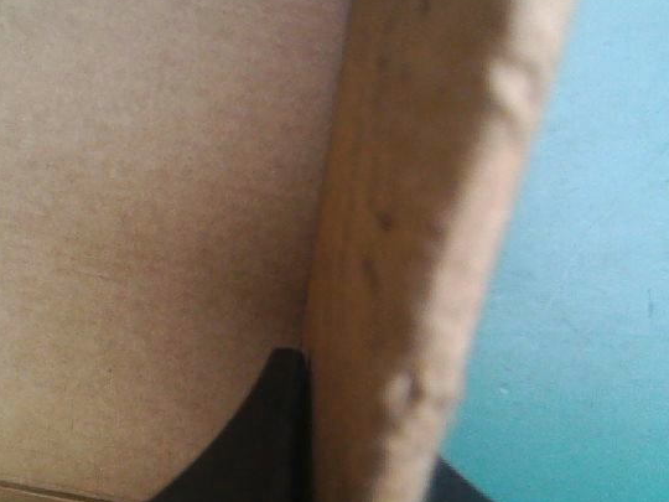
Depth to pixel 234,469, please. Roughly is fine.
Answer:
3 in.
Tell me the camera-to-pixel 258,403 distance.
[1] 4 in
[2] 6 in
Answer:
1
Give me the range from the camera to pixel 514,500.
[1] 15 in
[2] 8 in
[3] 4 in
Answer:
2
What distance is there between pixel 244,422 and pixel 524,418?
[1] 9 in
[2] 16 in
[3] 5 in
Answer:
3
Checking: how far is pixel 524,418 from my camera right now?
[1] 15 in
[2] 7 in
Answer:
2
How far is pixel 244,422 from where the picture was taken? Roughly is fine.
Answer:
4 in.
